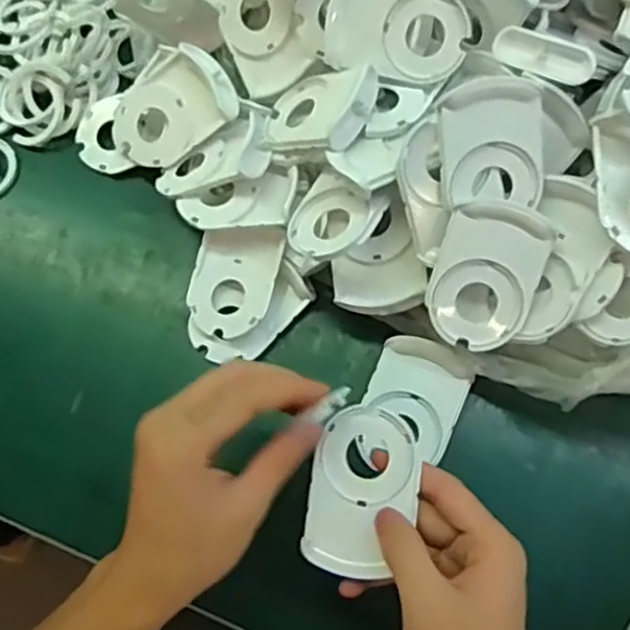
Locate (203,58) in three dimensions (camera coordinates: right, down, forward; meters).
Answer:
(-0.073, -0.168, 0.467)

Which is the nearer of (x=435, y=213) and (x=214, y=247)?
(x=435, y=213)

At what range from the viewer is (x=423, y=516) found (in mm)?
365

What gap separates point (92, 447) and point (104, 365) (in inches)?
2.08

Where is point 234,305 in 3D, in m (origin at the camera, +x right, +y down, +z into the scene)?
(-0.052, -0.007, 0.462)

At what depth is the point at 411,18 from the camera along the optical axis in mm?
423

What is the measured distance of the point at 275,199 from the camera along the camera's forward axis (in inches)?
18.00

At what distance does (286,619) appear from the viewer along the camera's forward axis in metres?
0.443

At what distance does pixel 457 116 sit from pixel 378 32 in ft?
0.294

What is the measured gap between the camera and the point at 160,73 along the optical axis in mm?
486

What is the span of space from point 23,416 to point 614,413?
14.83 inches

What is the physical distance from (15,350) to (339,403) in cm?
23.1

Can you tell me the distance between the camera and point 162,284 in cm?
48.3

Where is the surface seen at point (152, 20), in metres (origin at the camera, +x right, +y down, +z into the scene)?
(-0.113, -0.205, 0.497)

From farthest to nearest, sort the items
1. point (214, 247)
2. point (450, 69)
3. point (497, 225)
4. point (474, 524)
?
point (214, 247)
point (450, 69)
point (497, 225)
point (474, 524)

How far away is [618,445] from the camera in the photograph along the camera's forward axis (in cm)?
43.2

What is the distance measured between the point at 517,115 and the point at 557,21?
119mm

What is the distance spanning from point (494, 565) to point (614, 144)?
23.0cm

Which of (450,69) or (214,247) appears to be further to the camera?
(214,247)

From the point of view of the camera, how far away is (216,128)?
0.480 metres

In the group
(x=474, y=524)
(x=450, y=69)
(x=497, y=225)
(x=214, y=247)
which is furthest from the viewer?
(x=214, y=247)

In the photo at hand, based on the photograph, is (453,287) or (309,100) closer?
(453,287)

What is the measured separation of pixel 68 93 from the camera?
1.703ft
